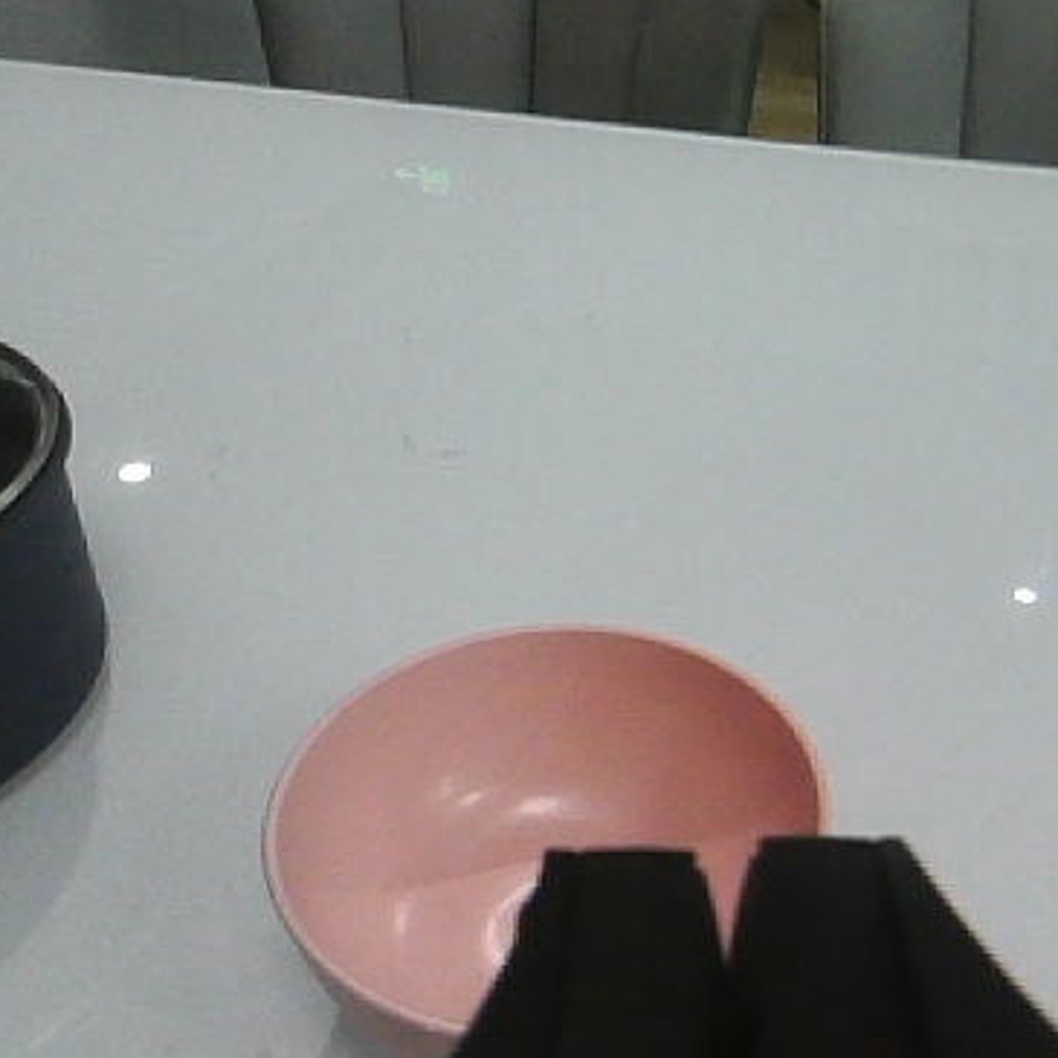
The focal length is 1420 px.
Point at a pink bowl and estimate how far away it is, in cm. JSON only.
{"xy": [505, 749], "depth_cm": 39.6}
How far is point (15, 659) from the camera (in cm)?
40.0
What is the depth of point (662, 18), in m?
1.28
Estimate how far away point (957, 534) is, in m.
0.54
